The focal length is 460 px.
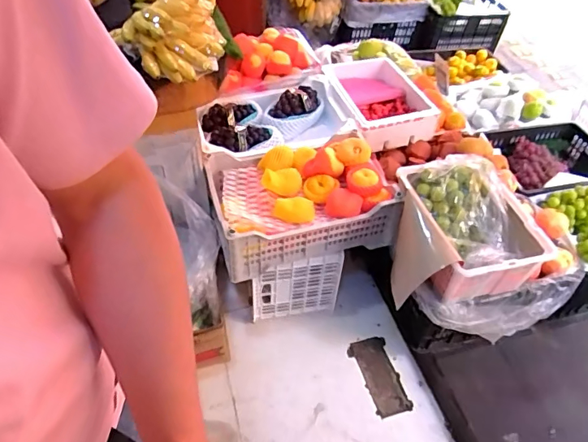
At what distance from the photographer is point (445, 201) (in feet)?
4.26

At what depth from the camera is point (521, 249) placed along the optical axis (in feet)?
4.05

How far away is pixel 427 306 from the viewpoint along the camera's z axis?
1.28 meters

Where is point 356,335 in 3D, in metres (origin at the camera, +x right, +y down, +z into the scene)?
(0.220, 0.398, 1.607)

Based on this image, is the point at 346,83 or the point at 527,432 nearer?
the point at 527,432

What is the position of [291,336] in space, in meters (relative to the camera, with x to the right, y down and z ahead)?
(-0.007, 0.405, 1.613)

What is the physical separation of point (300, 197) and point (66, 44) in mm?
1112

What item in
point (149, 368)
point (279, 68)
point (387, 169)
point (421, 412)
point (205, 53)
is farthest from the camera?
point (279, 68)

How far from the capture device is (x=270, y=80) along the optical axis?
1835 millimetres

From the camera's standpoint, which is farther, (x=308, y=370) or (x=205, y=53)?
(x=308, y=370)

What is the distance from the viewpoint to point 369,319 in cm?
165.2

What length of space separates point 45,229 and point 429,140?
1.58 metres

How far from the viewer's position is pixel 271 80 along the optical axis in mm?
1840

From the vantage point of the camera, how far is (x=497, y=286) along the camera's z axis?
122.6 cm

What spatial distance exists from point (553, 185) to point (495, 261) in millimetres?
641

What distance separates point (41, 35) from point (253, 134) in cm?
137.9

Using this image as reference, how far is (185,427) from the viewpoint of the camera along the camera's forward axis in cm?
33.7

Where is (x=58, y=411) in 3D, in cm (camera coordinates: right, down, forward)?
(-15.9, 12.8, 31.0)

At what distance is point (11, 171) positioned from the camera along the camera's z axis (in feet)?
0.78

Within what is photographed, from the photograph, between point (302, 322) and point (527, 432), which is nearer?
point (527, 432)

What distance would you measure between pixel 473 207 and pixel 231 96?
0.99m

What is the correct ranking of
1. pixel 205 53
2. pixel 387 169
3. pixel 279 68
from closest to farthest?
pixel 205 53, pixel 387 169, pixel 279 68

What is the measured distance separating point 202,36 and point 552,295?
1.21m
